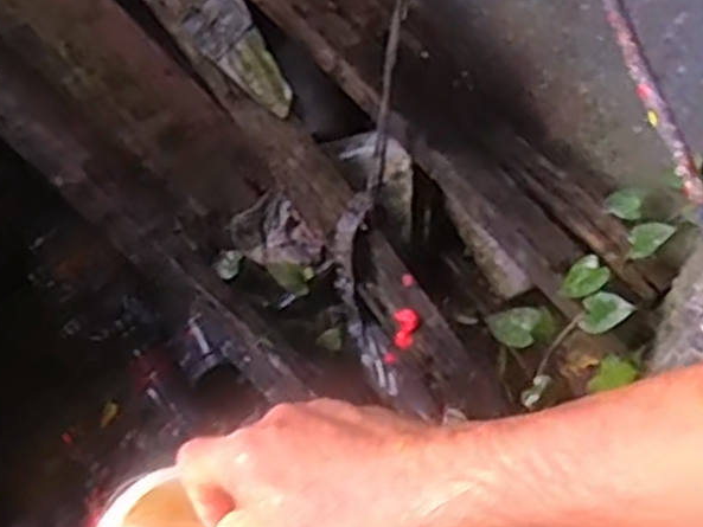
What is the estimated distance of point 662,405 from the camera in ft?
1.069

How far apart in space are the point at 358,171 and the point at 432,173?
0.095 metres

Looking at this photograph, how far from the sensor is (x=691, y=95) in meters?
1.056

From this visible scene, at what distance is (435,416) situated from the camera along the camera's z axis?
1098 mm

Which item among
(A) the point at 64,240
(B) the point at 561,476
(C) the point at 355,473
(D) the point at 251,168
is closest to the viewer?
(B) the point at 561,476

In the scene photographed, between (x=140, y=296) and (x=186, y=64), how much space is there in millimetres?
325

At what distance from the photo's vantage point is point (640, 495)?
31.1cm

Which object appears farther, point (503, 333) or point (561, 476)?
point (503, 333)

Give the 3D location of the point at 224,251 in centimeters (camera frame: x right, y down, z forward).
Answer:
(-15.0, -1.4, 105.1)

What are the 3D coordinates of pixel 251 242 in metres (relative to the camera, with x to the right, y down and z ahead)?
(-0.119, -0.025, 1.065)

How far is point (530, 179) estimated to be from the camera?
1.133 m

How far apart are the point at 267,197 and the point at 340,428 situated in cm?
72.6

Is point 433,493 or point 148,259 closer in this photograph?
point 433,493

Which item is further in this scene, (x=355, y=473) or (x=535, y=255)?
(x=535, y=255)

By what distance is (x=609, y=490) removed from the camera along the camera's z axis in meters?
0.316

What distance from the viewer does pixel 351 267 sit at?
3.530 ft

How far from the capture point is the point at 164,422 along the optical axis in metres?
1.092

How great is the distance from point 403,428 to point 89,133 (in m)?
0.796

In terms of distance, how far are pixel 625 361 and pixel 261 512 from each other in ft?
2.800

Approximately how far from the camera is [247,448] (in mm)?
390

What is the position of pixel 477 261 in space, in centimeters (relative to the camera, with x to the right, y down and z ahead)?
(16.6, -0.3, 118.6)

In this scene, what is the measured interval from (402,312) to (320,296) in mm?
102

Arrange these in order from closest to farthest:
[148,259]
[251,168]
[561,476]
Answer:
[561,476]
[148,259]
[251,168]
